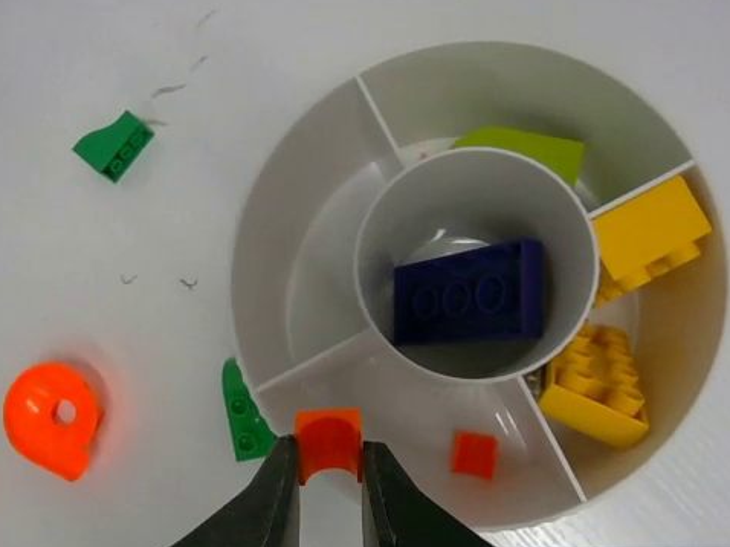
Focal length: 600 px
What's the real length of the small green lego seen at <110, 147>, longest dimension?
0.031 metres
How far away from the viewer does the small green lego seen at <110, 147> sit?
0.282 metres
